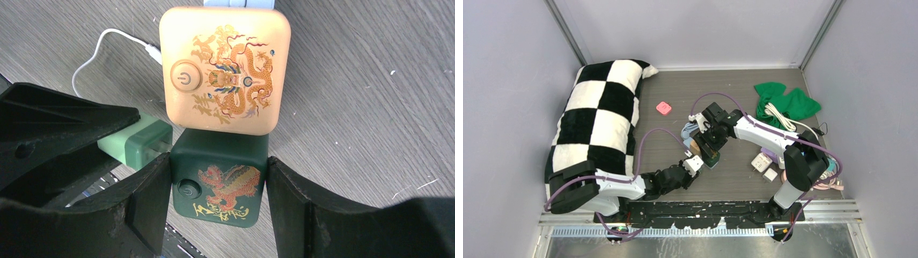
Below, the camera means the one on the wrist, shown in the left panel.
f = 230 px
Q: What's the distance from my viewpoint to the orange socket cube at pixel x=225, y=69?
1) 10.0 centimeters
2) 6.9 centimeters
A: 1
